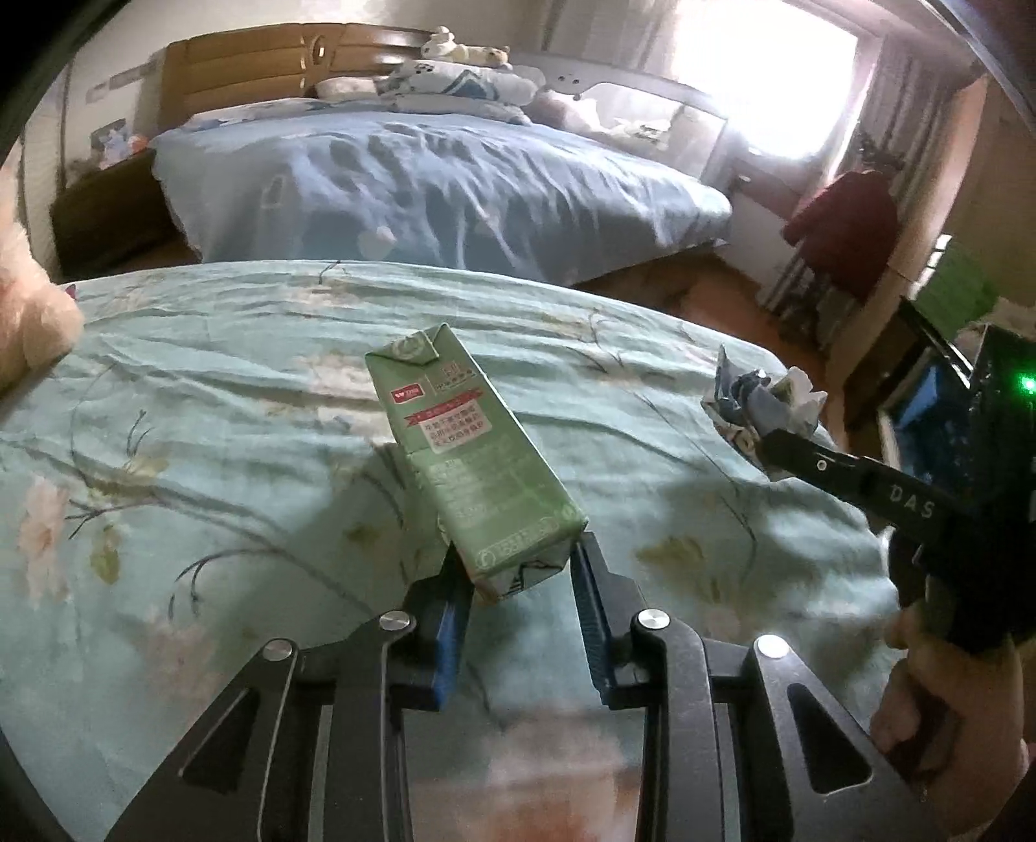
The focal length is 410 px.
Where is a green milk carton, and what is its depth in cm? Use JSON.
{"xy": [512, 521], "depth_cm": 9.1}
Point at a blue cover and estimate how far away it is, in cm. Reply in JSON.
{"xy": [454, 191], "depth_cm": 33.5}
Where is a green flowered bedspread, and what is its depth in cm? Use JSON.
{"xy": [202, 495], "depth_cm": 11.7}
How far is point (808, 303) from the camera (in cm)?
163.0
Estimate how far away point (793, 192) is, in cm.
140.1
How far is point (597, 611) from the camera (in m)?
0.083
